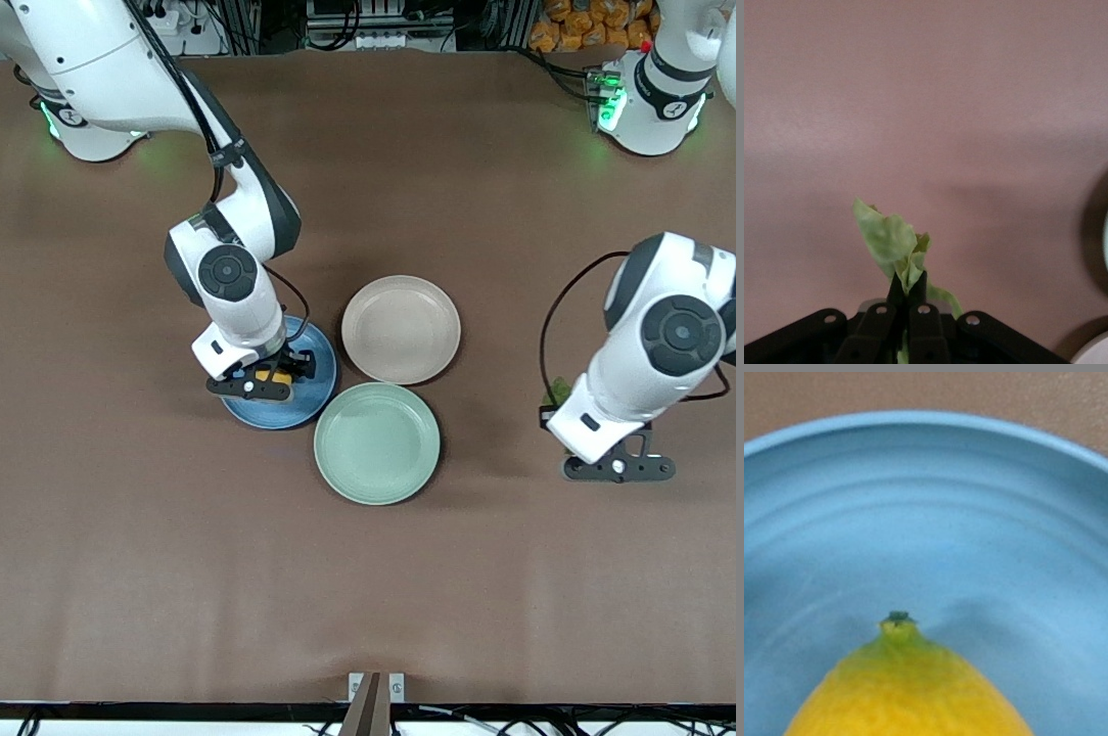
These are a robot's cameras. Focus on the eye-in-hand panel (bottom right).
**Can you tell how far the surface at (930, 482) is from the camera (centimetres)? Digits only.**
13.3

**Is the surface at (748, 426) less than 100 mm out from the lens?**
no

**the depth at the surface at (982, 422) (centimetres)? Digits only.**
11.6

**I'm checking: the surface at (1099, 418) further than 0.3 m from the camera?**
no

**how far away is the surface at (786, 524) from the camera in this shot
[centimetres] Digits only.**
13.8

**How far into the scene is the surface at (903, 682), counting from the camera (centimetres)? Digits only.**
10.7

